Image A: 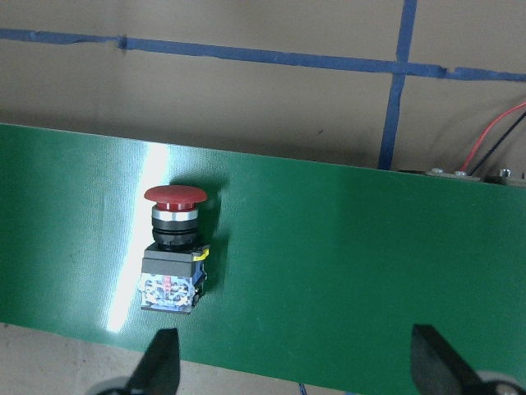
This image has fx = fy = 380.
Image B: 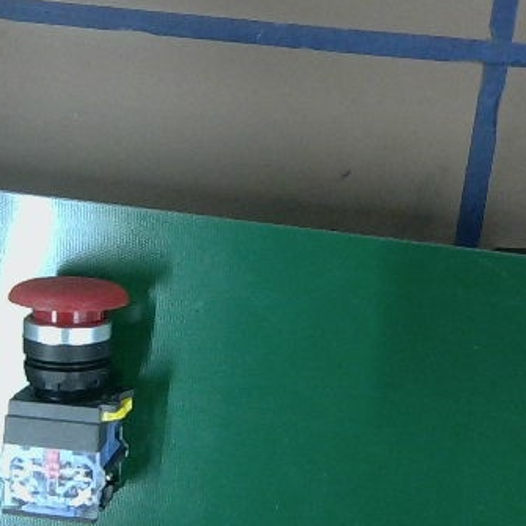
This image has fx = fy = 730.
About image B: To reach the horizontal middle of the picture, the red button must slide right.
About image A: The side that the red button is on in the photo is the left.
